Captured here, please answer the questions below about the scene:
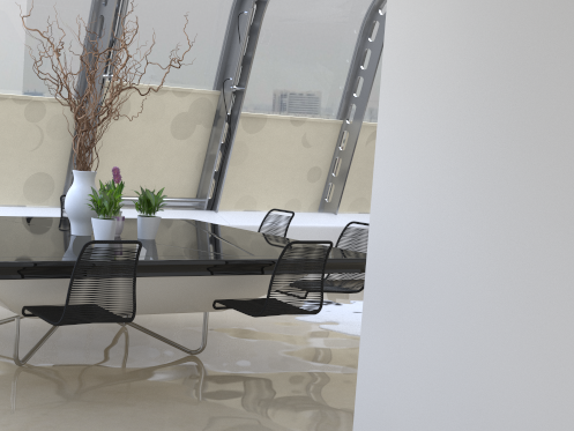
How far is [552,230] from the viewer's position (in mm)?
3164

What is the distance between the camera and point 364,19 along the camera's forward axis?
10.7m

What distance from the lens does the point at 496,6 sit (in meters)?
3.48

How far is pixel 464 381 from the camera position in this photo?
356 cm

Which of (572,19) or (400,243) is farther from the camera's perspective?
(400,243)

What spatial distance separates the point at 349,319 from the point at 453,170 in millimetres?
5197

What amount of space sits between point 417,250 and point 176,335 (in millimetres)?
3914

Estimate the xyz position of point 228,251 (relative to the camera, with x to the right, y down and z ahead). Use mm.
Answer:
(-373, 226, 6477)

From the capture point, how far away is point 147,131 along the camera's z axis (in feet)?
31.9

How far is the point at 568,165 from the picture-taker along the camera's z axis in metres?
3.11

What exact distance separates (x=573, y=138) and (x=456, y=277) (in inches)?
28.9

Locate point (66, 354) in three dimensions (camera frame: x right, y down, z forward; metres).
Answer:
(-1.44, 0.91, 6.57)

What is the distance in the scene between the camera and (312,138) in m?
10.9

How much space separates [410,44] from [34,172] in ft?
19.4

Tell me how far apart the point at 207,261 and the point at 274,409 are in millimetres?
936

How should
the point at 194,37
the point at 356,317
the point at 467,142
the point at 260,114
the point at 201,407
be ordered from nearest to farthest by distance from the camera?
the point at 467,142, the point at 201,407, the point at 356,317, the point at 194,37, the point at 260,114

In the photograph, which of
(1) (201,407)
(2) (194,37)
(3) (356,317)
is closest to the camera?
(1) (201,407)

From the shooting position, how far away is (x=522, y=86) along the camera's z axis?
10.9 feet

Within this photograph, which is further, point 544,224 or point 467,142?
point 467,142

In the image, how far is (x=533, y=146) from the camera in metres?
3.27

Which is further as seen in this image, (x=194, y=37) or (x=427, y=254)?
(x=194, y=37)

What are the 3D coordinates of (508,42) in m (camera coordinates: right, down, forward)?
(0.71, -0.56, 3.41)

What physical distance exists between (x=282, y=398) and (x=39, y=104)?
14.0 ft
